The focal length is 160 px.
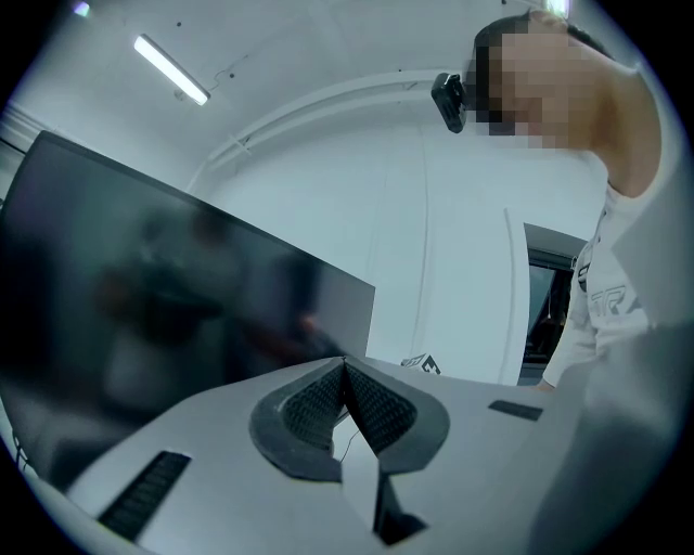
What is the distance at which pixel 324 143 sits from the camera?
1.466 m

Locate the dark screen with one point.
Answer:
[163, 293]

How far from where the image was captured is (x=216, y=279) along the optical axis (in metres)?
0.131

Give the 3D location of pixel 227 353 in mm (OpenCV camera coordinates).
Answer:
(-120, 78, 139)

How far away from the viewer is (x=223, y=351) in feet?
0.445

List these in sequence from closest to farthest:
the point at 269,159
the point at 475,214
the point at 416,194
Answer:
the point at 475,214
the point at 416,194
the point at 269,159

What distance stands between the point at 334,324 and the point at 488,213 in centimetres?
114.0

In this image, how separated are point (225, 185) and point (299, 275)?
3.233 metres

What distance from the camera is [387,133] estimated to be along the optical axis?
3.907ft

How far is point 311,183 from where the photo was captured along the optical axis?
1.381 metres

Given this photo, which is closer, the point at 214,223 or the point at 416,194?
the point at 214,223

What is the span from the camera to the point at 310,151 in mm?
1522

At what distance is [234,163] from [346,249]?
9.369 feet

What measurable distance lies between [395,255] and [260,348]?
0.918 meters

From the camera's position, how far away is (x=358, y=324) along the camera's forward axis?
0.374m

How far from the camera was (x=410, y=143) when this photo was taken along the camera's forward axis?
108.3cm

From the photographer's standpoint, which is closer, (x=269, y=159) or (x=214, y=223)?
(x=214, y=223)

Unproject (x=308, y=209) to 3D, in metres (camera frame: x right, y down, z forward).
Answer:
(-0.305, -0.586, 1.321)
